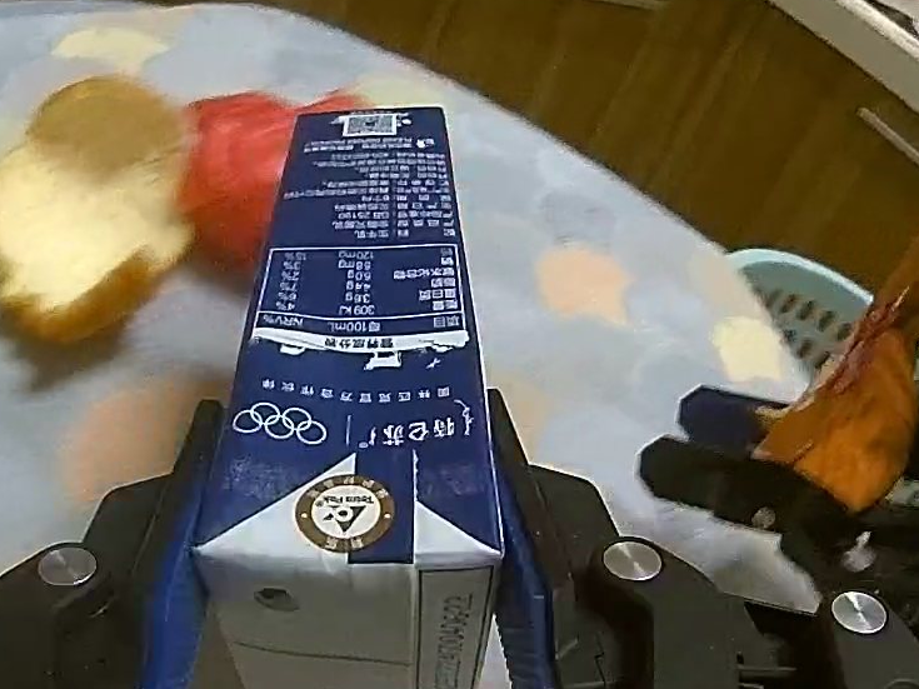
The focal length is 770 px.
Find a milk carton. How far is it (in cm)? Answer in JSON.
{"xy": [350, 509], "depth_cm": 8.8}
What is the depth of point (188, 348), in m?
0.23
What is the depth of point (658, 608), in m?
0.07
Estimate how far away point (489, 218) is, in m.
0.34
